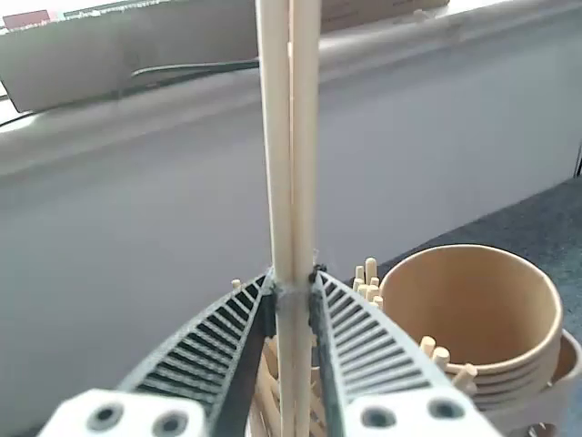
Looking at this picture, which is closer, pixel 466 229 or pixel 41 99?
pixel 41 99

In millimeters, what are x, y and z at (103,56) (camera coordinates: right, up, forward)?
(-127, 109, 280)

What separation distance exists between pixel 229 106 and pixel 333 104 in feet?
0.355

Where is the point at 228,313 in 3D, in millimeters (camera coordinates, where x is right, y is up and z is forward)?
(-16, -25, 107)

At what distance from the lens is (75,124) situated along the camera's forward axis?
0.287 metres

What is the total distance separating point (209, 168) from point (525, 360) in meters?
0.286

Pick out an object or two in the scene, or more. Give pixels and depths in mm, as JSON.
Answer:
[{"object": "paper cups", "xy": [468, 305], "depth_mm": 214}]

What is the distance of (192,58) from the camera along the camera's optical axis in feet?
0.979

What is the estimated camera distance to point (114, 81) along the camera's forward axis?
0.952 feet

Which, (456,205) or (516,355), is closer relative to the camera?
(516,355)

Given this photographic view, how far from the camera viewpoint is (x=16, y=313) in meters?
0.352

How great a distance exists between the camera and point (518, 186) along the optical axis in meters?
0.551

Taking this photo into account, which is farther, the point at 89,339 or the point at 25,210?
the point at 89,339

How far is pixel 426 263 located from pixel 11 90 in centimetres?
28.2

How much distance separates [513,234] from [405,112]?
0.217 m

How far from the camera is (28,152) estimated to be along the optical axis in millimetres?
286

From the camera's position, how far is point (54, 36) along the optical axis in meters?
0.264

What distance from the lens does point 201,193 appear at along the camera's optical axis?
0.374 meters
